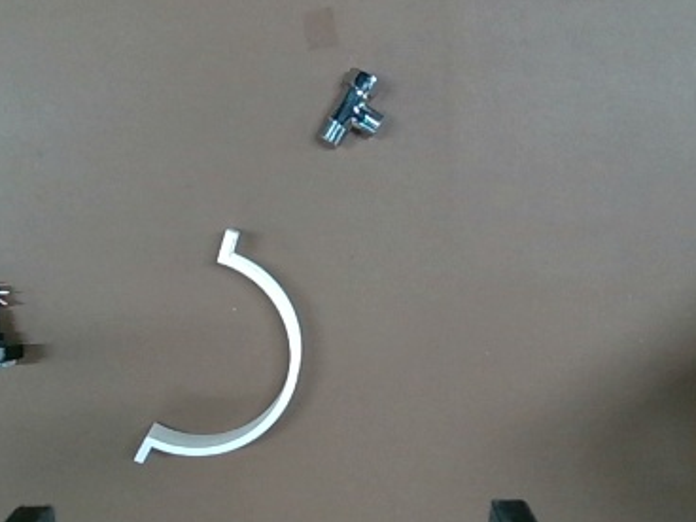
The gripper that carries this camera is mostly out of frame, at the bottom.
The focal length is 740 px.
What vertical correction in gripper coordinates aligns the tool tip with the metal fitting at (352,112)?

up 12.5 cm

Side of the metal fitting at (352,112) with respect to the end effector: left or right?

right

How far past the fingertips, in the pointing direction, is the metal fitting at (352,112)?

39.4 cm

